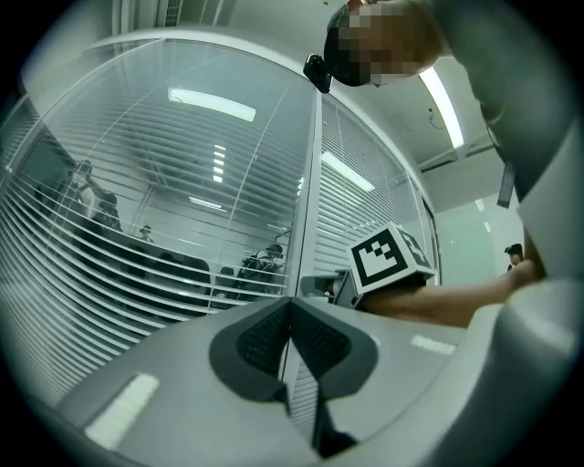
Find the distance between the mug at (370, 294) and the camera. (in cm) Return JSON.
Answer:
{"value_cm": null}
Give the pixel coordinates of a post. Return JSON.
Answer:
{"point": [310, 201]}
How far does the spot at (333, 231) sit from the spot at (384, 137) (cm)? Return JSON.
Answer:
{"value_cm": 129.8}
